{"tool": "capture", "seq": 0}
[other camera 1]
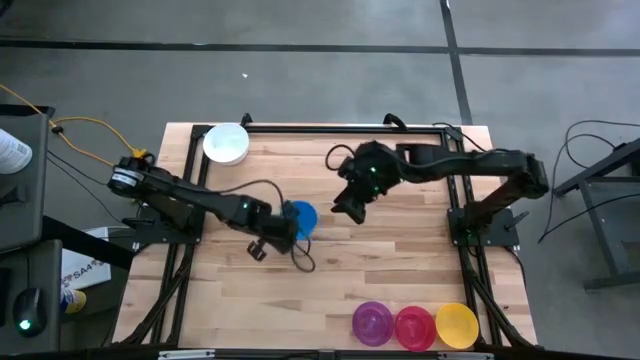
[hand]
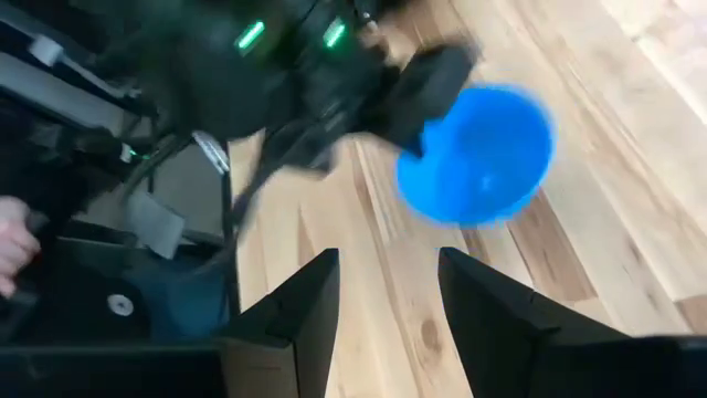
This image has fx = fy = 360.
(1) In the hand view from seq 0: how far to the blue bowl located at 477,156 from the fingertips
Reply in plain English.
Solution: Roughly 9.2 inches.
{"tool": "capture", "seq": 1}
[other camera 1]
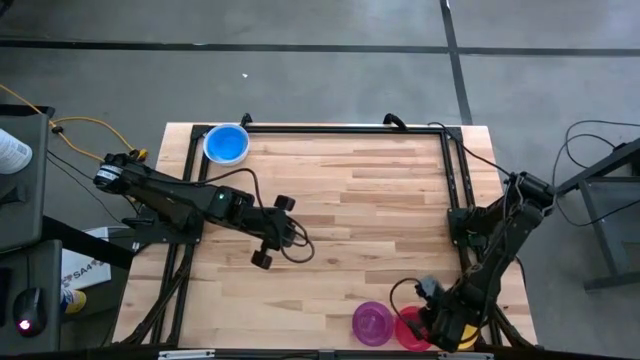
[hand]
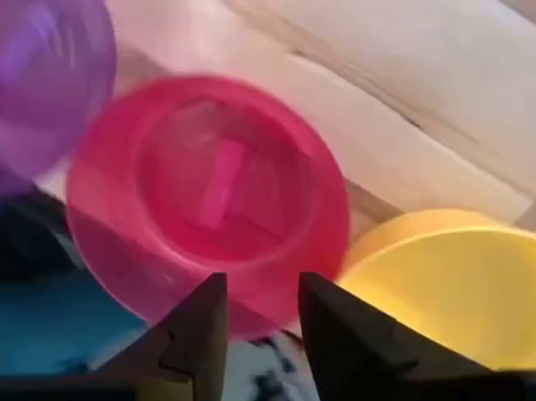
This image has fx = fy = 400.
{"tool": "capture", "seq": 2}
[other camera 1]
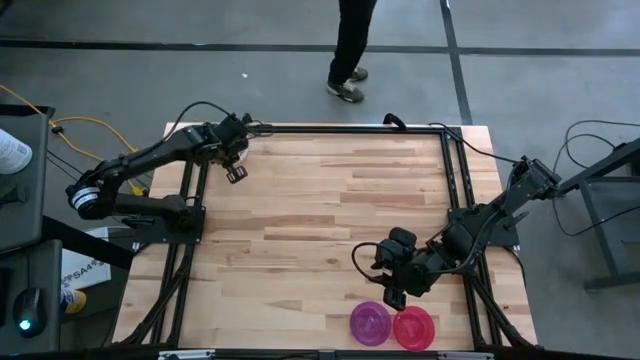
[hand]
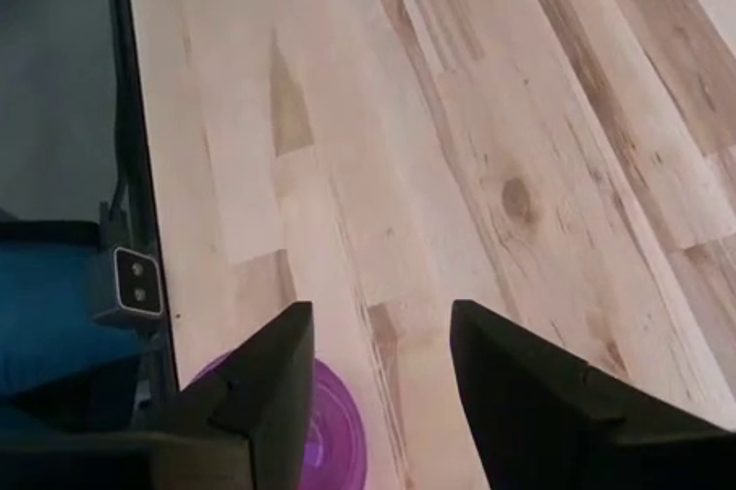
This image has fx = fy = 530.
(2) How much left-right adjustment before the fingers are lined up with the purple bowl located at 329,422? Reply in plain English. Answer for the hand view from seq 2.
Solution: Around 0.8 inches to the left.
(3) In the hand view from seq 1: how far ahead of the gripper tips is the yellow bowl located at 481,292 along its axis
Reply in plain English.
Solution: 3.1 inches forward.
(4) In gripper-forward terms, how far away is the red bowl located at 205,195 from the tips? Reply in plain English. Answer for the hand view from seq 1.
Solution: I'd say 4.1 inches.
